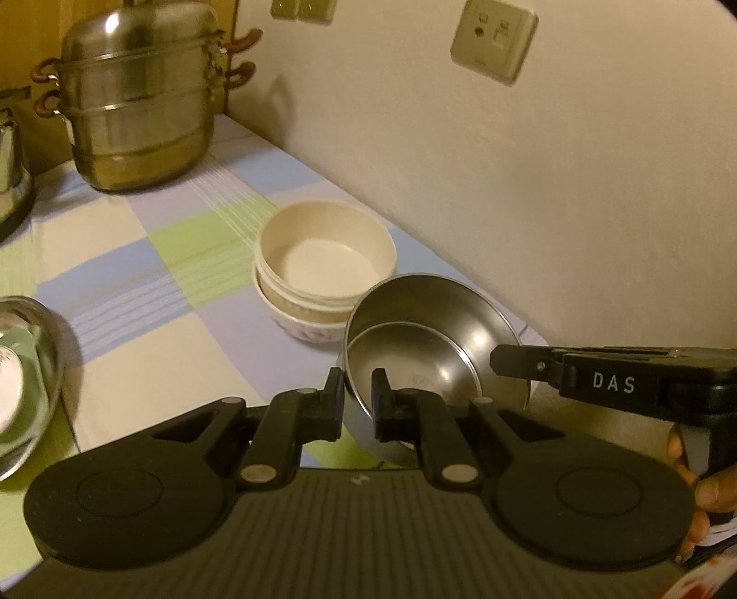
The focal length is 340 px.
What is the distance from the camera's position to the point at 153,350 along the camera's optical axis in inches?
10.88

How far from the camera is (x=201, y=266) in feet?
1.181

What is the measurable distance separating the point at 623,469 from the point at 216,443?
0.091 meters

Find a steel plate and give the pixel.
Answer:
(46,350)

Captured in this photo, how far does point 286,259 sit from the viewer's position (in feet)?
1.056

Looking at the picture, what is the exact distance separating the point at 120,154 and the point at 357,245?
36.6 cm

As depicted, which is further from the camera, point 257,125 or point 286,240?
point 257,125

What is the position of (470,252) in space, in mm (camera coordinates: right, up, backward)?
(144, 49, -429)

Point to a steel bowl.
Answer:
(429, 332)

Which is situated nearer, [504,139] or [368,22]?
[504,139]

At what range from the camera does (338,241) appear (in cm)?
34.2

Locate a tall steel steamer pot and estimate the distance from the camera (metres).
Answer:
(138,106), 0.340 metres

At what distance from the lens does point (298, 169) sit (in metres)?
0.552

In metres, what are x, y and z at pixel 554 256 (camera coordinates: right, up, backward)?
(0.225, 0.039, -0.348)

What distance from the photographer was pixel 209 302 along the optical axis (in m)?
0.330

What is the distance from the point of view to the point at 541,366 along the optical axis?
172mm

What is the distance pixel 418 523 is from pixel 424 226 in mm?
444

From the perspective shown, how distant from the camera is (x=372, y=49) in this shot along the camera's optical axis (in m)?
0.389

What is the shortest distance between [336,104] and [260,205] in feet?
0.653

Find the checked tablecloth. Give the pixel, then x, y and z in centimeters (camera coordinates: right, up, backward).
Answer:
[138,277], at (-24.7, 1.5, -32.9)

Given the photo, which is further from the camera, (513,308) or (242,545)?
(513,308)
